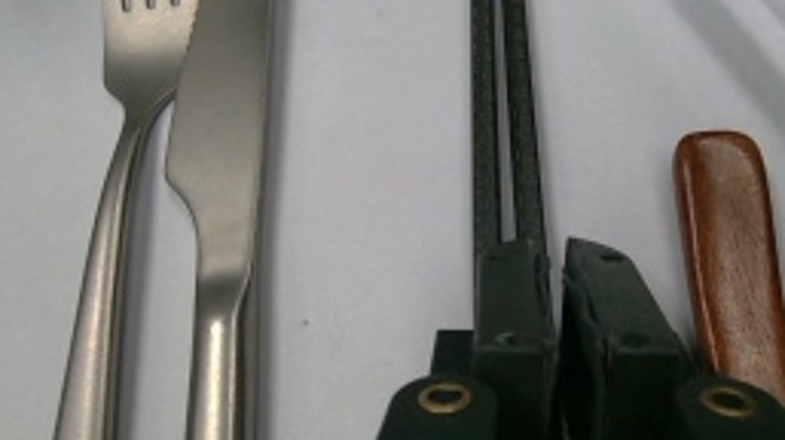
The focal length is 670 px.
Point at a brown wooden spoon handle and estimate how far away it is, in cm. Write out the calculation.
Location: (722, 194)
Edges: (688, 281), (778, 269)
Span in the image = sqrt((778 - 688)**2 + (281 - 269)**2) = 91 px
True span ~ 1.5 cm
Distance from the camera = focal length * true span / span in the image = 670 * 1.5 / 91 = 11.0 cm
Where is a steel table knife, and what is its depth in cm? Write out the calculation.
Location: (218, 117)
Edges: (168, 182), (257, 186)
Span in the image = sqrt((257 - 168)**2 + (186 - 182)**2) = 89 px
True span ~ 1.9 cm
Distance from the camera = focal length * true span / span in the image = 670 * 1.9 / 89 = 14.3 cm
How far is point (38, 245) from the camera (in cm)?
13.5
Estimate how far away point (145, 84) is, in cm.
14.7
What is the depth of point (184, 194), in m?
0.133
